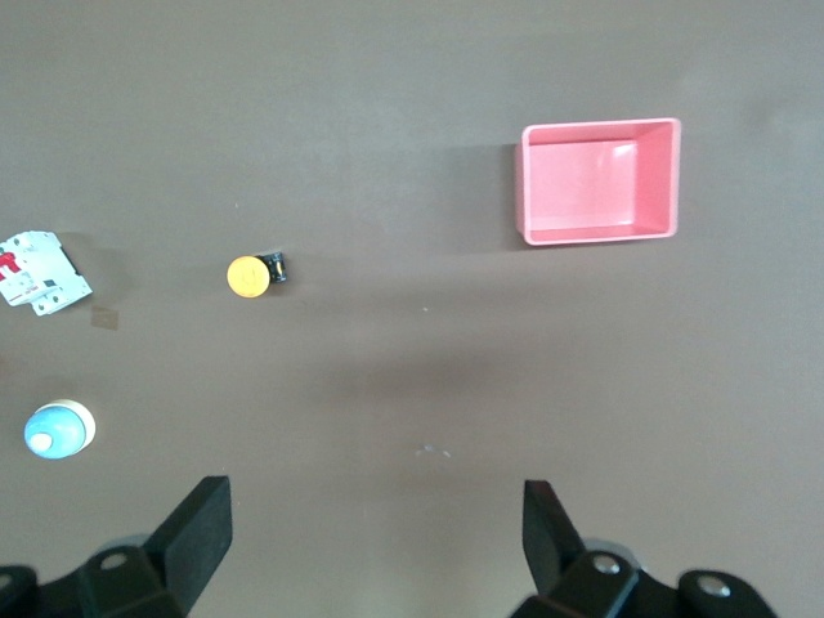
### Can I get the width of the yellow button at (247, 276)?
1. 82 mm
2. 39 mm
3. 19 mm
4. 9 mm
2

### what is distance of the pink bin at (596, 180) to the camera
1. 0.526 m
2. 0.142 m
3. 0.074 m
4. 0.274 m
1

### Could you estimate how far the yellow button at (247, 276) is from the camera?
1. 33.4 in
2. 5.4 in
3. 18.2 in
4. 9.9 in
3

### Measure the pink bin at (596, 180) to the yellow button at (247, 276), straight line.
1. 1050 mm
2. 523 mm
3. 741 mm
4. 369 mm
4

